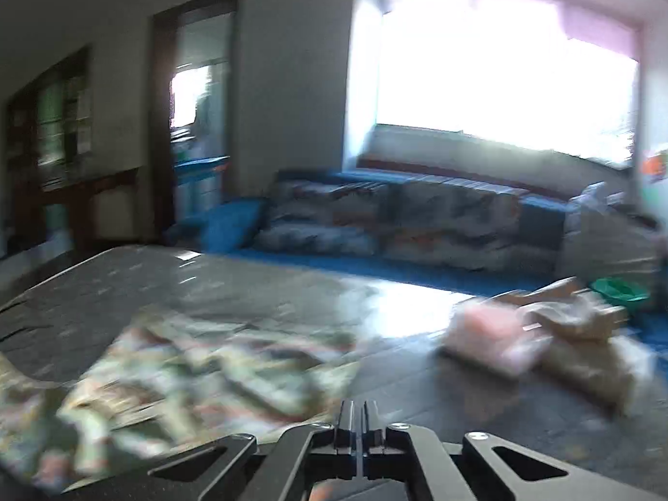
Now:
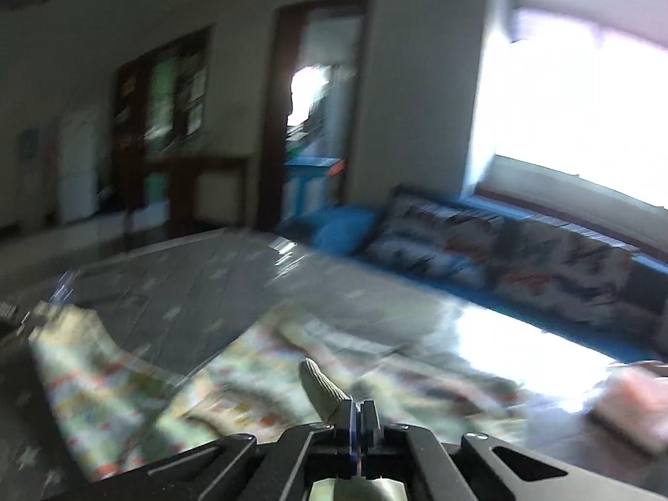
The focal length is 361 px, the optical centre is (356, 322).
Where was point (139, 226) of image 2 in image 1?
[45, 258]
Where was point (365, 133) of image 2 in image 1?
[243, 126]
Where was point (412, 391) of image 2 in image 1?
[260, 356]
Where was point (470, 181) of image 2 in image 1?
[351, 154]
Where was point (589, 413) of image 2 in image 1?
[438, 349]
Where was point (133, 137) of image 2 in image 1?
[28, 171]
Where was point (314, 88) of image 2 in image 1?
[198, 89]
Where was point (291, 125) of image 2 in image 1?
[176, 130]
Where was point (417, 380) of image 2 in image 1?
[264, 346]
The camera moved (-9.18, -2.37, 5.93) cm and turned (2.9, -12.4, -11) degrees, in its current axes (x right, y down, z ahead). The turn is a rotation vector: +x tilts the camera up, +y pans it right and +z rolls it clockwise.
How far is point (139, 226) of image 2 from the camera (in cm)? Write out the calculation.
Match in image 1: (45, 258)
Lens distortion: too large to triangulate
Depth ~ 327.8 cm
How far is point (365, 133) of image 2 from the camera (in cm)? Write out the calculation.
Match in image 1: (243, 126)
Lens distortion: too large to triangulate
Depth ~ 207.4 cm
